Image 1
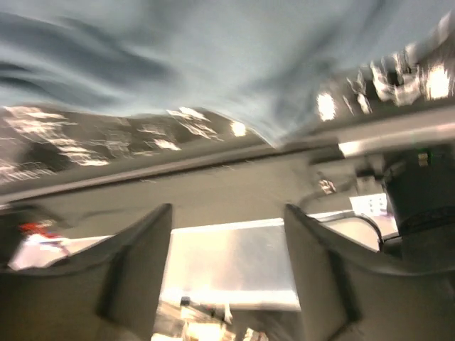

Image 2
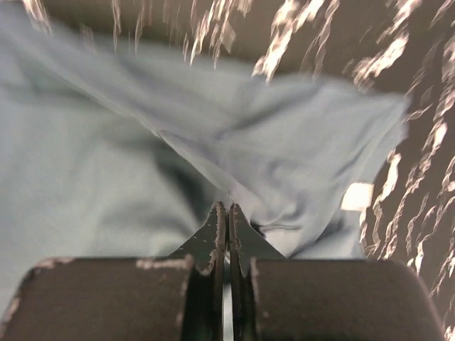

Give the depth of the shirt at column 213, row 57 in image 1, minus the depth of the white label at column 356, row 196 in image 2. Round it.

-13 centimetres

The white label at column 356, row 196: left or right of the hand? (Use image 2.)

right

